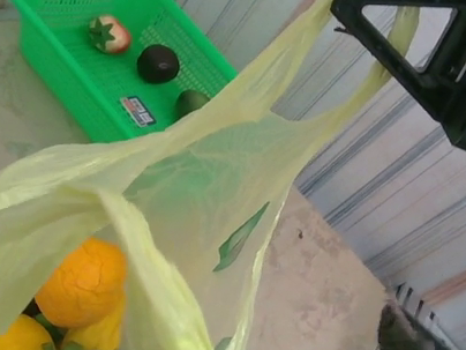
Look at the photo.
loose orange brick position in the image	Loose orange brick not visible.
dark fruit (x, y)	<157, 64>
